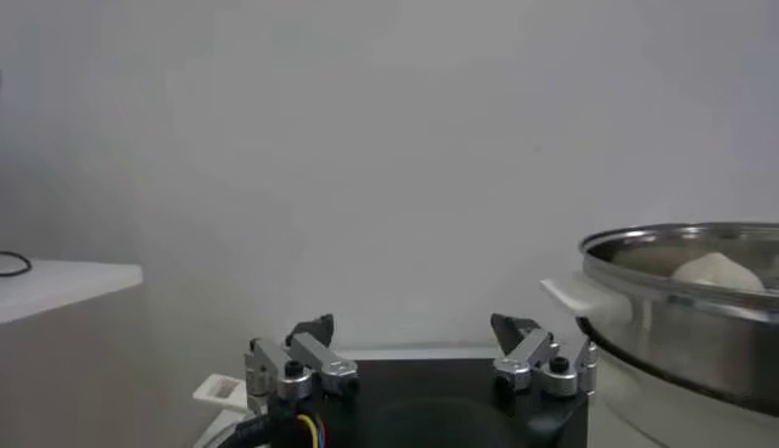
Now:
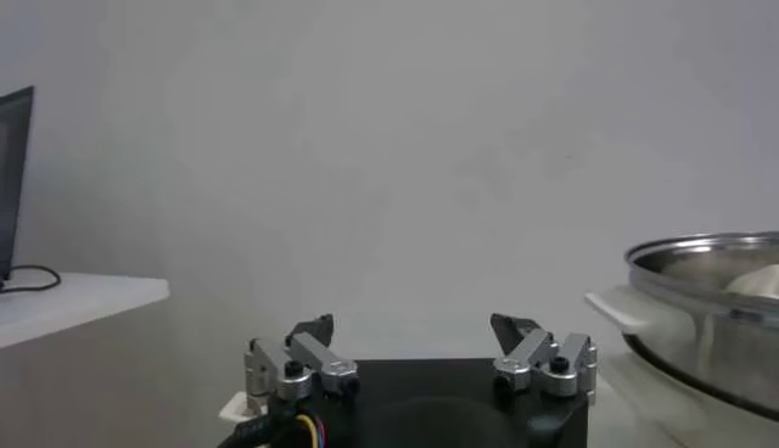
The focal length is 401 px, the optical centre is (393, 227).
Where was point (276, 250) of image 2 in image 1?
[252, 238]
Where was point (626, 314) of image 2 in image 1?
[575, 299]
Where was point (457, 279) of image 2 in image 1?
[429, 267]
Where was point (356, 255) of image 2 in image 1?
[331, 243]
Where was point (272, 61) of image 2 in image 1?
[248, 49]
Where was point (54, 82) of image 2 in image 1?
[19, 63]
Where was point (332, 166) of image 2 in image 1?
[308, 155]
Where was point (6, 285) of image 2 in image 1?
out of view
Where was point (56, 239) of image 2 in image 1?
[25, 225]
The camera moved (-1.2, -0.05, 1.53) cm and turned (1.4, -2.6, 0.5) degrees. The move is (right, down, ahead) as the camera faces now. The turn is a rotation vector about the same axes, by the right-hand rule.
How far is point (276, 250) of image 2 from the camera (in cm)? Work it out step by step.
Match in image 1: (252, 238)
Lens distortion: small
Corrected for the turn = (252, 238) rotated by (-1.4, 2.6, -0.5) degrees = (272, 249)
Disparity in x = 272 - 276 = -4 px, too small to triangulate
Estimated depth ~ 68.0 cm
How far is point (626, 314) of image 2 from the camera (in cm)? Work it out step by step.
Match in image 1: (575, 299)
Lens distortion: small
Corrected for the turn = (575, 299) rotated by (-1.4, 2.6, -0.5) degrees = (599, 309)
Disparity in x = 599 - 626 = -27 px
Pixels from centre = 599 - 393 = 206 px
Depth = (focal length * move right - pixels from centre * move ahead) / disparity = (401 * (-1.2) - 206 * 1.53) / (-27) = (-481.2 - 315.18) / (-27) = -796.38 / (-27) = 29.5 cm
